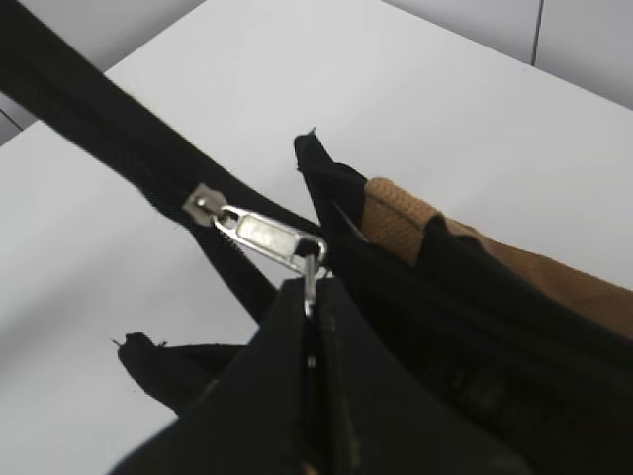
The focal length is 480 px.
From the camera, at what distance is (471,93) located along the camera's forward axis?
385 millimetres

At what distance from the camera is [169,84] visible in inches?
19.61

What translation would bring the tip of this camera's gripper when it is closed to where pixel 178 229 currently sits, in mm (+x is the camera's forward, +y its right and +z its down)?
(277, -114, -18)

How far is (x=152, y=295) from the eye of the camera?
1.219 ft

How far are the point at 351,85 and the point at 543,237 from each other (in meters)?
0.208

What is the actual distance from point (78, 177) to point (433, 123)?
331mm

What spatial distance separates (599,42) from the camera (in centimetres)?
36.3

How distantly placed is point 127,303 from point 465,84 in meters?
0.317

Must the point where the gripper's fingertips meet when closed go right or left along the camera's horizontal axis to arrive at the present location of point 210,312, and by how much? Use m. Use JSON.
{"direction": "left", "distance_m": 0.077}

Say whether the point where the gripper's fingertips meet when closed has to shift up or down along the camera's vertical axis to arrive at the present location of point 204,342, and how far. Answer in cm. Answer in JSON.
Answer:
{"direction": "down", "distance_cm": 6.0}

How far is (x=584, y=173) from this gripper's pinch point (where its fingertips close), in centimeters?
27.3

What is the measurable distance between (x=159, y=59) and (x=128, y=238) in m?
0.221

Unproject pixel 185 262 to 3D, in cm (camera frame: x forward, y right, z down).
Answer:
(37.9, -10.4, 3.4)

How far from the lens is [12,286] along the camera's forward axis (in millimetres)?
416

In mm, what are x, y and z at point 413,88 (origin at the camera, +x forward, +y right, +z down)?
(404, 79, -109)

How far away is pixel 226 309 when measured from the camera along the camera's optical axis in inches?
13.70

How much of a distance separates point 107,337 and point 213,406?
33.2 centimetres

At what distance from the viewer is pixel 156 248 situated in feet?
1.295

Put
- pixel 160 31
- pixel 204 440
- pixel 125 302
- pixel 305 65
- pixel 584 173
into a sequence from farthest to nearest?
pixel 160 31 → pixel 305 65 → pixel 125 302 → pixel 584 173 → pixel 204 440

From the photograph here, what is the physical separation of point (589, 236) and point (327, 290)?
252 millimetres

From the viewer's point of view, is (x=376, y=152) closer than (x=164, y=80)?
Yes

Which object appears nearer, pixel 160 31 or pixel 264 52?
pixel 264 52

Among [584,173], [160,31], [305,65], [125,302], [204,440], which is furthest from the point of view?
[160,31]

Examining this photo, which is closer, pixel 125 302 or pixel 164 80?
pixel 125 302

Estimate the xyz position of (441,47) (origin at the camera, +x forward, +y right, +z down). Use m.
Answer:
(0.418, 0.105, -0.148)

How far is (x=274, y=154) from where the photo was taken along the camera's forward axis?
41.0 centimetres

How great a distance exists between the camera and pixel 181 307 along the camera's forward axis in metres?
0.360
